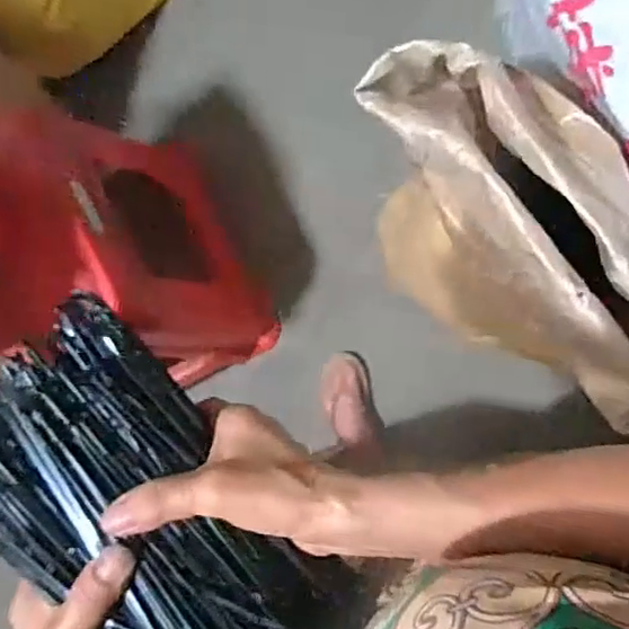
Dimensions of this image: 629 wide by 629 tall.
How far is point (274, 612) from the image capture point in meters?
0.317

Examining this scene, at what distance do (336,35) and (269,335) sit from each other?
0.547 meters

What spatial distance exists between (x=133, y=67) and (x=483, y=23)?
635 mm

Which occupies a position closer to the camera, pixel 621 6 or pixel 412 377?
pixel 621 6

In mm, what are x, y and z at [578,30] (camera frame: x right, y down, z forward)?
(291, -302, 745)

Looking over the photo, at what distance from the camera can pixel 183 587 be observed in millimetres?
315

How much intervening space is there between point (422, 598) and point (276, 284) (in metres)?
1.048

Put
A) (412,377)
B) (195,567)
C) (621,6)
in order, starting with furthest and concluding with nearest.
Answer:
(412,377)
(621,6)
(195,567)

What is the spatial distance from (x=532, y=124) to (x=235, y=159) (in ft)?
2.052

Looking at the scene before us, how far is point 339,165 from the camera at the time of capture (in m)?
1.267

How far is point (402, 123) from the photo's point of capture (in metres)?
0.731

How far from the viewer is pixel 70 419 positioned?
33.0 cm

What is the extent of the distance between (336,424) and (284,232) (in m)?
0.364

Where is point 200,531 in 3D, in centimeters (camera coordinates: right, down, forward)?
(-5.5, 10.8, 32.4)

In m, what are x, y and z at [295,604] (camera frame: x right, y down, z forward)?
(-0.008, 0.147, 0.323)

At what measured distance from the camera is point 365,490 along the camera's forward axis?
310 millimetres

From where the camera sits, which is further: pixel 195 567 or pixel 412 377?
pixel 412 377

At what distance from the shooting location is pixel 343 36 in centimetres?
125.6

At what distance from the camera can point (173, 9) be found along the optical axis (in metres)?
1.301

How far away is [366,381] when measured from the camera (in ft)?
4.026

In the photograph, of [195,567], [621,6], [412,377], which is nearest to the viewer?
[195,567]

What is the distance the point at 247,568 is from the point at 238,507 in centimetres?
3.7

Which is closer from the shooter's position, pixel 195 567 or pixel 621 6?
pixel 195 567
